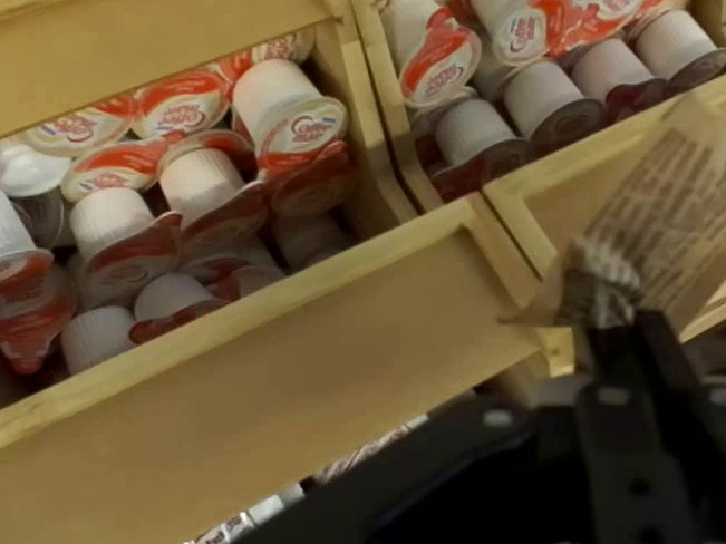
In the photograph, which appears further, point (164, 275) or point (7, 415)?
point (164, 275)

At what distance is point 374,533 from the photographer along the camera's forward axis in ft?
0.315

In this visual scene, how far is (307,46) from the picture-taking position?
0.290 meters

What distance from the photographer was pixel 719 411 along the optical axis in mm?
119

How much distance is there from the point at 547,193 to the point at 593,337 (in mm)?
87

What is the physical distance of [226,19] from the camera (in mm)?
265

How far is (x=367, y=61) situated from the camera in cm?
27.7

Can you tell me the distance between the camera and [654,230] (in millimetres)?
149

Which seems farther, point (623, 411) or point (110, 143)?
point (110, 143)

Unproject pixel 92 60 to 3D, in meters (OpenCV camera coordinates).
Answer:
(-0.080, -0.063, 0.259)

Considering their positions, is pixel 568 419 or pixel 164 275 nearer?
pixel 568 419

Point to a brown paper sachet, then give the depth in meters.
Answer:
(680, 193), 0.147 meters

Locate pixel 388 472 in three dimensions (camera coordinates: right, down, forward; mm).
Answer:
(4, 26, 108)

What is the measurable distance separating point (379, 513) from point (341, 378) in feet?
0.365

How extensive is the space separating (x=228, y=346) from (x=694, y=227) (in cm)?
12.1

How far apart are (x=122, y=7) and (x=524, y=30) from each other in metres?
0.136

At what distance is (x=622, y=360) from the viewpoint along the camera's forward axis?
0.474ft

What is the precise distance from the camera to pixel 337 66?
0.921 feet
